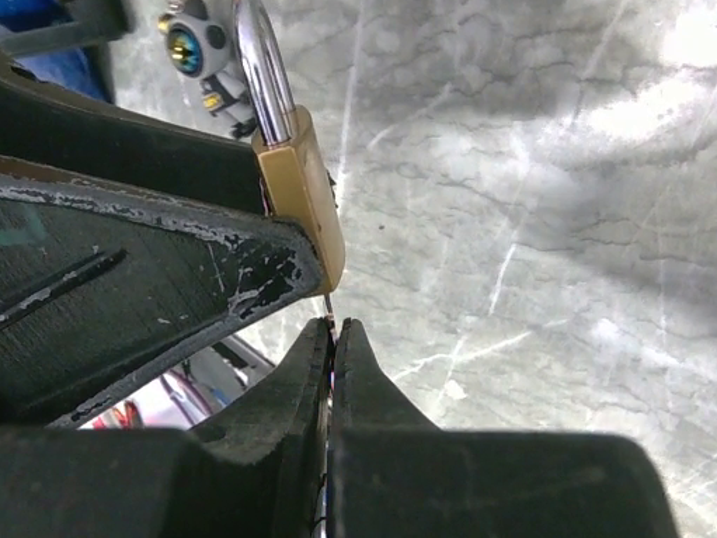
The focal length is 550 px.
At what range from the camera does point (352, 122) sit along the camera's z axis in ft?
0.641

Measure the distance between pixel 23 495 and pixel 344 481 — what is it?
0.061ft

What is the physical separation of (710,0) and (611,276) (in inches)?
2.67

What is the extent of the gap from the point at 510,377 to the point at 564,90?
102 mm

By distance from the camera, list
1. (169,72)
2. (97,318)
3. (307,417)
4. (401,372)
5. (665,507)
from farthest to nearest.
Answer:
(169,72)
(401,372)
(97,318)
(307,417)
(665,507)

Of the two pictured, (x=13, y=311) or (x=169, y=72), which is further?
(x=169, y=72)

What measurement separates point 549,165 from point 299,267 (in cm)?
7.9

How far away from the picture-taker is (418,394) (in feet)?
0.803

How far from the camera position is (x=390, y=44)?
0.545 feet

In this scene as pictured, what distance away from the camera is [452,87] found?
0.513 feet

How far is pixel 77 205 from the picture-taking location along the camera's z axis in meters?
0.092

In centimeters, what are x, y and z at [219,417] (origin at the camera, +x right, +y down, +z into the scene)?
(-2.1, 2.2, 8.2)

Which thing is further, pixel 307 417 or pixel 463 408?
pixel 463 408

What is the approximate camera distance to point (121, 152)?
0.129 meters

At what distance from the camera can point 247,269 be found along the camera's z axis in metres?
0.101

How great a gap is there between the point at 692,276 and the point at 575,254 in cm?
3.0

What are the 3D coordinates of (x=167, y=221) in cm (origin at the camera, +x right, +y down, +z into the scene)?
(-3.3, -0.8, 9.6)

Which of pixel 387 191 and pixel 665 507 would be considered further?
pixel 387 191

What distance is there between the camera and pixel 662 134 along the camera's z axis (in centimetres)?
12.0

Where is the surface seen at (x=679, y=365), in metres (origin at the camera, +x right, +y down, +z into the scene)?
(0.083, 0.025, 0.142)

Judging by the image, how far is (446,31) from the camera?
0.489 feet

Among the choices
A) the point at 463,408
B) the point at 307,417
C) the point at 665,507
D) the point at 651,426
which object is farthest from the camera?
the point at 463,408
